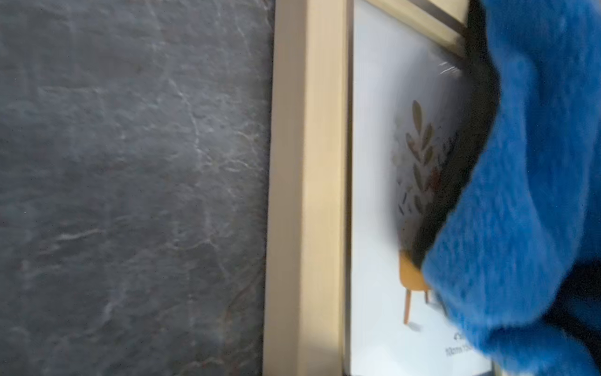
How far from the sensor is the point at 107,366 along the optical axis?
7.2 cm

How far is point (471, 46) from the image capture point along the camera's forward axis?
0.14 m

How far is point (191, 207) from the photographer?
88 mm

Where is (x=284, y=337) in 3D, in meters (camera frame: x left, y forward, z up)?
(0.005, 0.083, -0.039)

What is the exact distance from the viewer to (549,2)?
0.387 feet

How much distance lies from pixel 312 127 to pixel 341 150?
0.039ft

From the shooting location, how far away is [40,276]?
6.9cm

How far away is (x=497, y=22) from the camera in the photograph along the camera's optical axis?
127 millimetres

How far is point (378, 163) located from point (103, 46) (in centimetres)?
9.2

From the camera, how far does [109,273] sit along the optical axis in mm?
75

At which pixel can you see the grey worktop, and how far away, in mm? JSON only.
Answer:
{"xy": [38, 185], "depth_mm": 71}

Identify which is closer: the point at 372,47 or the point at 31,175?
the point at 31,175

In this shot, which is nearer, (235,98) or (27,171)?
(27,171)

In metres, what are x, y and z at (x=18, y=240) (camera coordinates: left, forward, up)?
(0.064, 0.068, -0.011)

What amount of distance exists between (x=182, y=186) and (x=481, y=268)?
0.288ft

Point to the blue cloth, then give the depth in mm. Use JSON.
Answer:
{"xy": [547, 185], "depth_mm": 98}

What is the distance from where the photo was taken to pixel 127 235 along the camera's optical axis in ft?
0.26

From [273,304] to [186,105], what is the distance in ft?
0.19

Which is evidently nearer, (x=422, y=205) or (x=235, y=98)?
(x=235, y=98)
